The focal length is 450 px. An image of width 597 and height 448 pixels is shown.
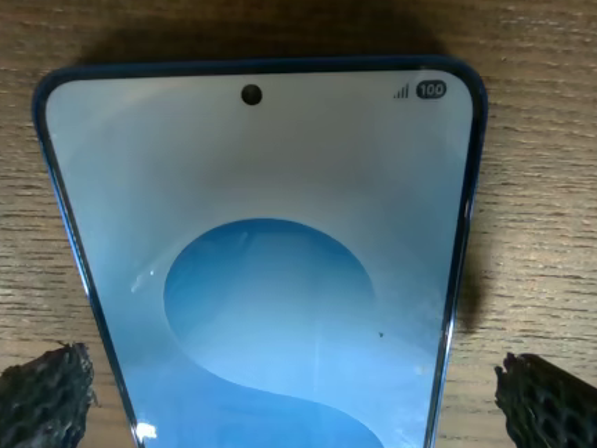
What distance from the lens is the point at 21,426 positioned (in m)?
0.077

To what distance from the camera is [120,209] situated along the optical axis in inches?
3.19

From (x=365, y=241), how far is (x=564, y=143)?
0.139ft

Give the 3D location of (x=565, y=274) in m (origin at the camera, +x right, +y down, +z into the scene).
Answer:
(0.059, 0.011, 0.097)

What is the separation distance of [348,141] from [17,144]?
64 millimetres

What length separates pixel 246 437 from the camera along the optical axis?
0.110 m

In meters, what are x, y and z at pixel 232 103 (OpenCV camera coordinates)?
(-0.011, -0.019, 0.072)

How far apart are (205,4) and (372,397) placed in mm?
87

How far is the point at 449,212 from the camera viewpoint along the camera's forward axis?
79 millimetres

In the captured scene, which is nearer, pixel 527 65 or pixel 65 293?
pixel 527 65

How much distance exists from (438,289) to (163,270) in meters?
0.054

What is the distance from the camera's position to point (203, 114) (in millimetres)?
73

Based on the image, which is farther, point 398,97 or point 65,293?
point 65,293

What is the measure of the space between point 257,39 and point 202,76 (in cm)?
1.3

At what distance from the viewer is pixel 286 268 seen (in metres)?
0.086

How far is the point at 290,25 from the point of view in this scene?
7.5cm

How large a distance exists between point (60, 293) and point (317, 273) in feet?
0.201

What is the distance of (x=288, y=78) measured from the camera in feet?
0.228

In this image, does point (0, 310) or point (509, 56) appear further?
point (0, 310)

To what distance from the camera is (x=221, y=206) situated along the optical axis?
80 millimetres

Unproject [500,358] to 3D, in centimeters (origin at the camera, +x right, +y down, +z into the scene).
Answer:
(5.0, 3.3, 11.0)
